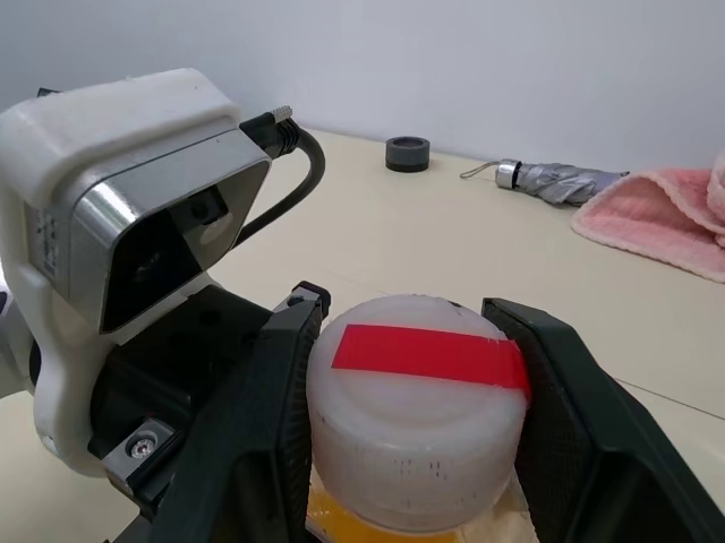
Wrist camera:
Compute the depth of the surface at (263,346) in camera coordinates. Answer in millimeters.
75 millimeters or so.
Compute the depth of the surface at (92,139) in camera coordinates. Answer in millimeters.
77 millimeters or so.
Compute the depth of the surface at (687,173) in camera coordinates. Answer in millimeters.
462 millimeters or so.
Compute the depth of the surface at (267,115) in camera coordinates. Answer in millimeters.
131 millimeters or so.
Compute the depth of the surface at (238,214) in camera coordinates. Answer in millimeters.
115 millimeters or so.
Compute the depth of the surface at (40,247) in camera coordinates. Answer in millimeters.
88 millimeters or so.
